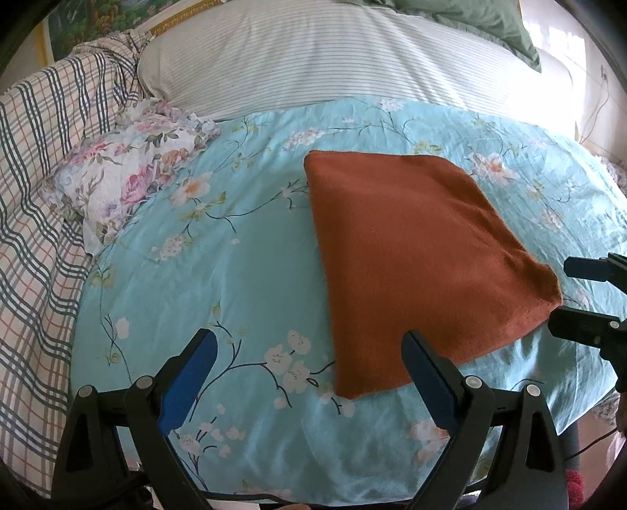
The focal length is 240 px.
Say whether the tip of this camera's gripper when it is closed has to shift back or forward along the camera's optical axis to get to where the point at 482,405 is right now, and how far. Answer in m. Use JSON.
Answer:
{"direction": "back", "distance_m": 0.078}

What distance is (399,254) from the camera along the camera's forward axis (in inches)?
8.16

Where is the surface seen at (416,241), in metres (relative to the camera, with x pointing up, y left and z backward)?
(0.021, -0.102, -0.214)

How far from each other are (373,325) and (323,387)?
6.4 cm

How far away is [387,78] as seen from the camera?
441 millimetres

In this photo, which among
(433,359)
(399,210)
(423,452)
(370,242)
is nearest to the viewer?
(433,359)

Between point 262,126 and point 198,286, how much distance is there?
1.343 ft

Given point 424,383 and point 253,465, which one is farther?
point 253,465

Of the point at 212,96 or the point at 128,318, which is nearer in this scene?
the point at 128,318

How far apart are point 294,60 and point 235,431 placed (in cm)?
66.8

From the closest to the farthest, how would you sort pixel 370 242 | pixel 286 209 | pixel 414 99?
pixel 370 242, pixel 286 209, pixel 414 99

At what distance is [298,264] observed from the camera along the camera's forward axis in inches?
10.41

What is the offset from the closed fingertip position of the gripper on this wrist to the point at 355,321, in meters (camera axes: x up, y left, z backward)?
(-0.007, -0.034, -0.042)

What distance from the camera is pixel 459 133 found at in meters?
0.39

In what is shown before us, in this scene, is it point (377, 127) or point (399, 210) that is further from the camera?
point (377, 127)

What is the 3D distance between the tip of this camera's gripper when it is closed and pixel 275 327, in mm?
98

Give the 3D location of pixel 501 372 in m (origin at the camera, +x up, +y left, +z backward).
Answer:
(-0.097, -0.173, -0.150)

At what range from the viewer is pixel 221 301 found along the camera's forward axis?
0.25 m

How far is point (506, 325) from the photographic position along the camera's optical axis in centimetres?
15.0

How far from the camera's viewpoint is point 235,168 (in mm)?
415

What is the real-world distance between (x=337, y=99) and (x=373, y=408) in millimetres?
612

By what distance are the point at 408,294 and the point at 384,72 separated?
55.3cm

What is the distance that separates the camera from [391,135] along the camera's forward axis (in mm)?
408

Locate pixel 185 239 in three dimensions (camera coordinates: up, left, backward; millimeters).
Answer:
(37, 180, -322)

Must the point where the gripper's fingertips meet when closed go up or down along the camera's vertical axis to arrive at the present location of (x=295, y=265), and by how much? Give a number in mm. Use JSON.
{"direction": "up", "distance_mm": 33}

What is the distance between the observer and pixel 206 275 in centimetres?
27.4

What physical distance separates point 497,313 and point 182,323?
310 mm
